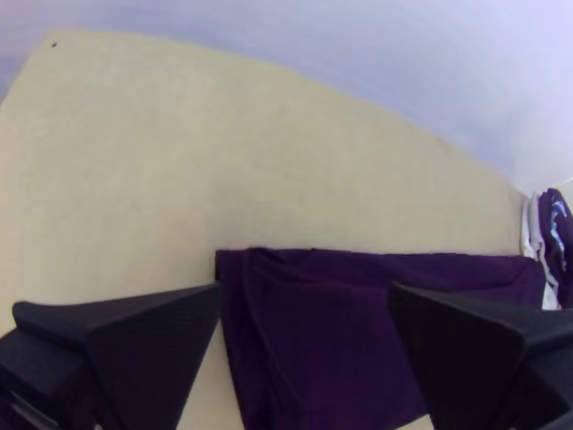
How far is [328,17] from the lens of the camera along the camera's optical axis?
0.34 metres

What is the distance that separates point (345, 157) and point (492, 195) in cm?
39.4

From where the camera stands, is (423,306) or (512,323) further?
(423,306)

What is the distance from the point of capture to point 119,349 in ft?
0.16

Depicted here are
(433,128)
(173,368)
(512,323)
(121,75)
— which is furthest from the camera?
(433,128)

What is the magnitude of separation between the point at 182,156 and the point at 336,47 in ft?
1.06

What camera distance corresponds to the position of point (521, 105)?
1.443ft

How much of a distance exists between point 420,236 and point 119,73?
38.1cm

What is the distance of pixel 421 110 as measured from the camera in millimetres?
514

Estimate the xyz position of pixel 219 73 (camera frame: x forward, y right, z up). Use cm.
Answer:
(26.6, -7.2, 14.9)

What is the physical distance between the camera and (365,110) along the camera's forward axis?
34.7 cm

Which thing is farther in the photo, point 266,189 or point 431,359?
point 266,189

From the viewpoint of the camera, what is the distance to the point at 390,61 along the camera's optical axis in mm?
408

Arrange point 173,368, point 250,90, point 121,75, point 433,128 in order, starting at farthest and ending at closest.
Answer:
point 433,128 > point 250,90 > point 121,75 > point 173,368

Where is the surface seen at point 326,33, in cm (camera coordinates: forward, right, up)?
(36.8, 5.6, 27.9)

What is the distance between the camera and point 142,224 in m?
0.19

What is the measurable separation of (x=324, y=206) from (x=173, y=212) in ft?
0.45

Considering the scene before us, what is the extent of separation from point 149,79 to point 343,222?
23.9 cm

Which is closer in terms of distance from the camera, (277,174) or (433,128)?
(277,174)

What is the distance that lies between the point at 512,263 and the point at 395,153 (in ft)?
1.00

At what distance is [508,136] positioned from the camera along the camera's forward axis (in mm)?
549

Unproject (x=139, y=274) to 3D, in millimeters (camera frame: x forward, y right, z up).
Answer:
(180, -106, -42)

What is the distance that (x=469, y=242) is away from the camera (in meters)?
0.37
